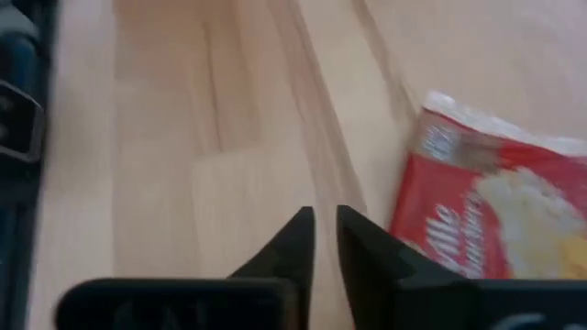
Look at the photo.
from the fingertips, is the popcorn bag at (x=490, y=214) under 20 cm away
Yep.
